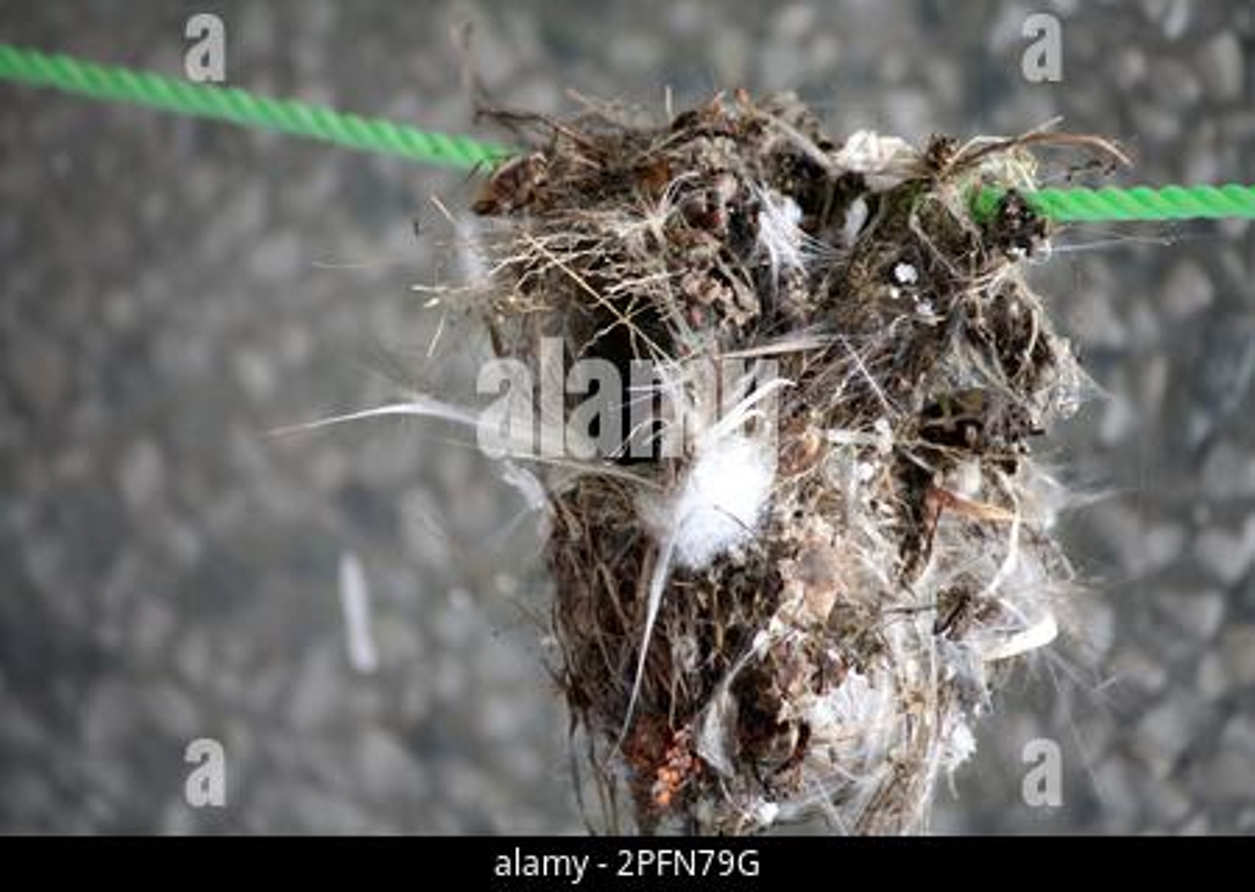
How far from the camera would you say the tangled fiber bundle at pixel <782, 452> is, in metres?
0.457 metres
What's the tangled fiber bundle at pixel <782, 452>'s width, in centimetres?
10.0 centimetres
